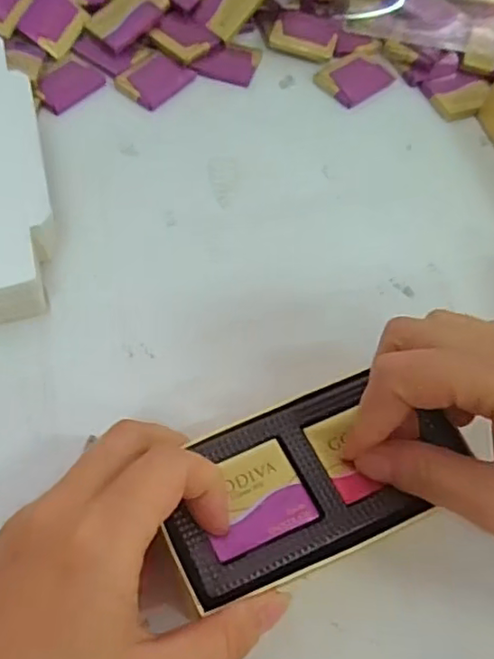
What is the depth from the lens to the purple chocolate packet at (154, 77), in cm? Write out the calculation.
Opposite edges: (114, 82), (196, 75)
True size across the view ≈ 4.9 cm
Size in the image = √((196 − 114)² + (82 − 75)²) = 82 px
Focal length ≈ 610 px
Depth = focal length × true size / size in the image = 610 × 4.9 / 82 = 36.5 cm
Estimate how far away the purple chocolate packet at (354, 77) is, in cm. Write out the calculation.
Opposite edges: (326, 93), (380, 61)
True size across the view ≈ 3.8 cm
Size in the image = √((380 − 326)² + (93 − 61)²) = 63 px
Depth = focal length × true size / size in the image = 610 × 3.8 / 63 = 36.8 cm
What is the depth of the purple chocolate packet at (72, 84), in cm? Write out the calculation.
Opposite edges: (42, 104), (96, 68)
True size across the view ≈ 3.8 cm
Size in the image = √((96 − 42)² + (104 − 68)²) = 65 px
Depth = focal length × true size / size in the image = 610 × 3.8 / 65 = 35.7 cm
